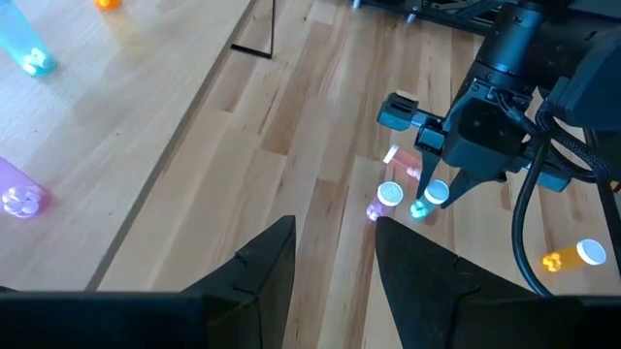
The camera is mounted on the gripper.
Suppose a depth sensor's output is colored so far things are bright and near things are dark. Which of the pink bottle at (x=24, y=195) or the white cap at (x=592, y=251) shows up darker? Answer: the pink bottle
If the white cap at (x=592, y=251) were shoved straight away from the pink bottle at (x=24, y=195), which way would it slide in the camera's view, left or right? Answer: right
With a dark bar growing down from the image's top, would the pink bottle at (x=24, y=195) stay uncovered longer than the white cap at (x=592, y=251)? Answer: no
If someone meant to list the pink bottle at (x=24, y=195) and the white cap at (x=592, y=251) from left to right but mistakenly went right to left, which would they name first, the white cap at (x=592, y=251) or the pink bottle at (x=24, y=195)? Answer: the white cap
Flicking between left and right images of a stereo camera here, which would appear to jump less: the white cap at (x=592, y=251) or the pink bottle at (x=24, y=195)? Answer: the white cap
